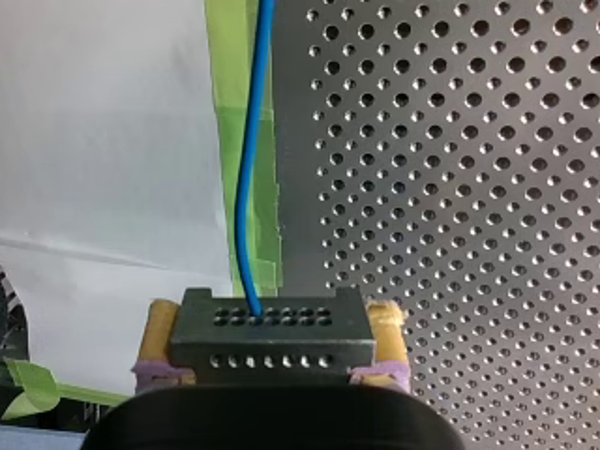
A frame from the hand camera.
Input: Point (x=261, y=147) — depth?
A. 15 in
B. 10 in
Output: A
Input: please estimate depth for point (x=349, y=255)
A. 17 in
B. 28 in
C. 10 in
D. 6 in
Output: A
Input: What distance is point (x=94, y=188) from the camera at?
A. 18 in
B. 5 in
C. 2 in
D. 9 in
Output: A
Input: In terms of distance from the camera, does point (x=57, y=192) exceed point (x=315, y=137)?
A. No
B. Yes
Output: B
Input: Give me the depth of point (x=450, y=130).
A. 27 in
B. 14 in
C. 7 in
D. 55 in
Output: B
